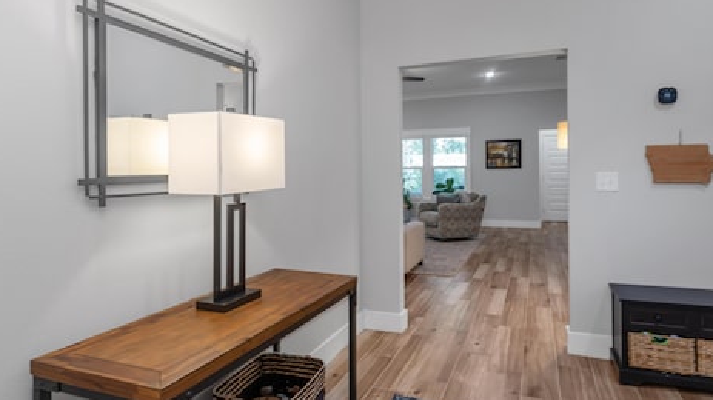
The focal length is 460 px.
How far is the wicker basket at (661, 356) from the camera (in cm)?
256.4
